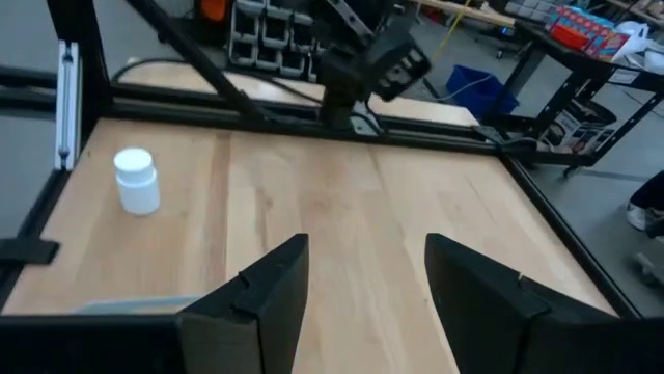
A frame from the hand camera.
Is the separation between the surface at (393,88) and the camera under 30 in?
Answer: yes
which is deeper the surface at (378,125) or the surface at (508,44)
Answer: I think the surface at (508,44).
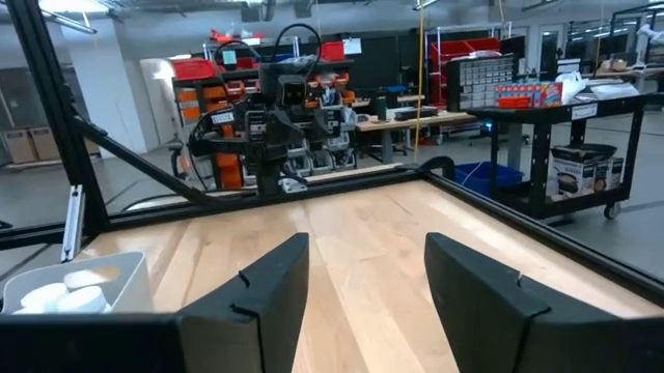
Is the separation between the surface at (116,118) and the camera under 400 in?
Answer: yes
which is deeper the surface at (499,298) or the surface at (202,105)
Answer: I think the surface at (202,105).
